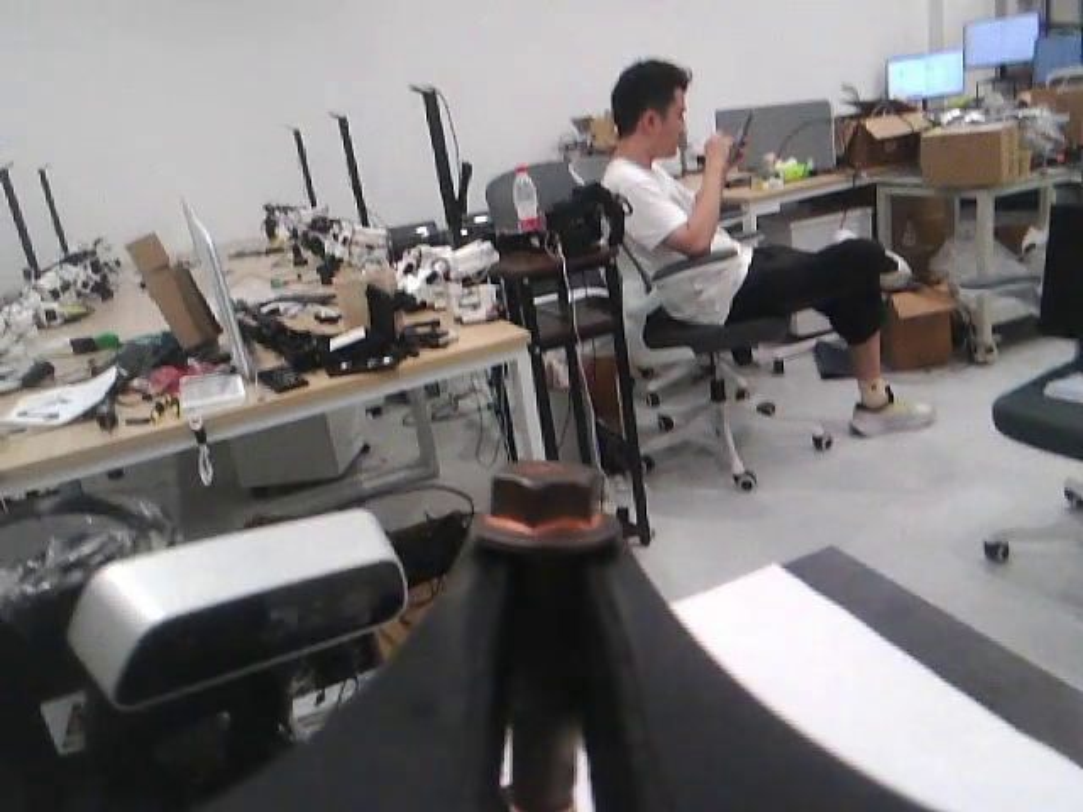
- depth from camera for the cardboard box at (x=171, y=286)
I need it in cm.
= 206
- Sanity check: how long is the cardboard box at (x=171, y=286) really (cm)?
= 28
